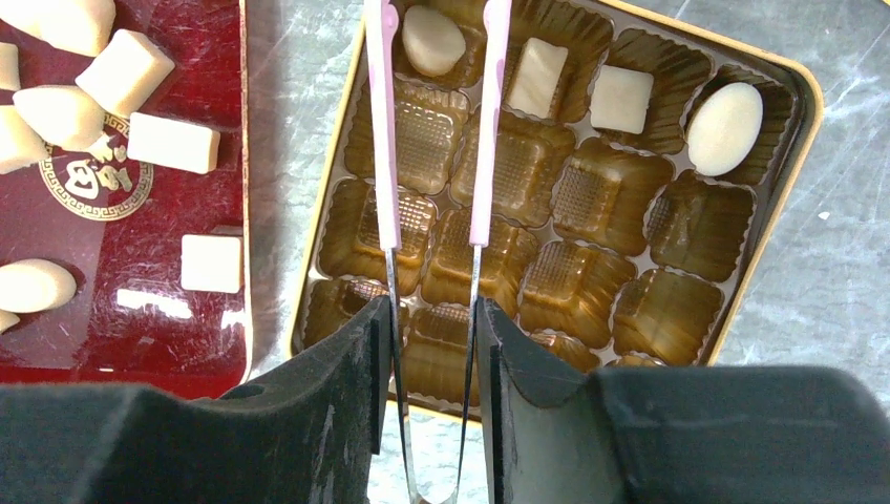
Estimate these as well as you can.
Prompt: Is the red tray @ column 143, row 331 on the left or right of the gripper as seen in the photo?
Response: I'm going with left.

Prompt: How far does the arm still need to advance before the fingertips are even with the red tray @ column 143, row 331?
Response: 4.0 centimeters or so.

